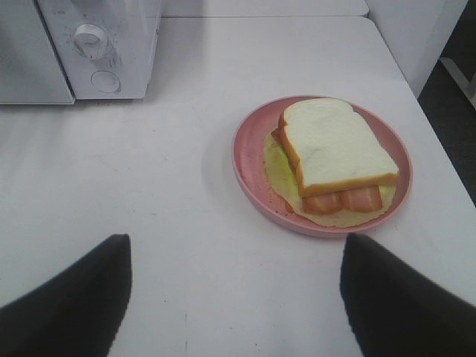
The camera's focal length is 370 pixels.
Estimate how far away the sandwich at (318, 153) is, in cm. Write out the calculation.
True size ≈ 15.9 cm
Edges: (286, 108), (365, 221)
Size in pixels = √((365 − 286)² + (221 − 108)²) = 138 px
Distance from the camera = focal length × true size / size in pixels = 370 × 15.9 / 138 = 42.6 cm
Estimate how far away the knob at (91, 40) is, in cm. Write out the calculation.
True size ≈ 3.7 cm
Edges: (77, 48), (106, 33)
Size in pixels = √((106 − 77)² + (48 − 33)²) = 33 px
Distance from the camera = focal length × true size / size in pixels = 370 × 3.7 / 33 = 41.5 cm
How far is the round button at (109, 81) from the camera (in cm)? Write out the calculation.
True size ≈ 3.6 cm
Edges: (91, 81), (120, 81)
Size in pixels = 120 − 91 = 29 px
Distance from the camera = focal length × true size / size in pixels = 370 × 3.6 / 29 = 45.9 cm
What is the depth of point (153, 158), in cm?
46.4
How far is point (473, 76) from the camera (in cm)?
148.2
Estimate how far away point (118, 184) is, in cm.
43.8
